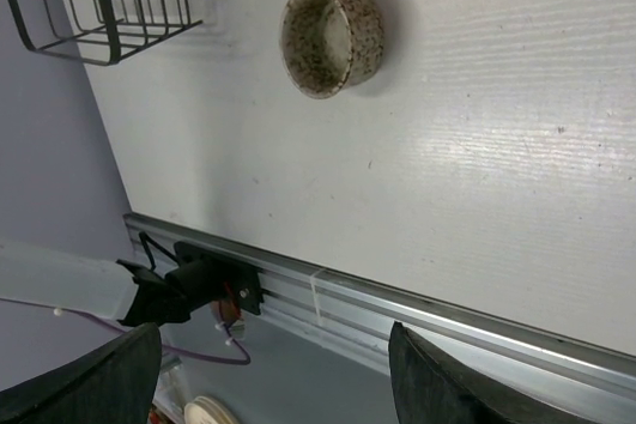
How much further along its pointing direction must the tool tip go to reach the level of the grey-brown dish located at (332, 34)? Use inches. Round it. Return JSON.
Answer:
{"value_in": 11}
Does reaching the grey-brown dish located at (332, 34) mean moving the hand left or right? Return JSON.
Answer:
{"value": "right"}
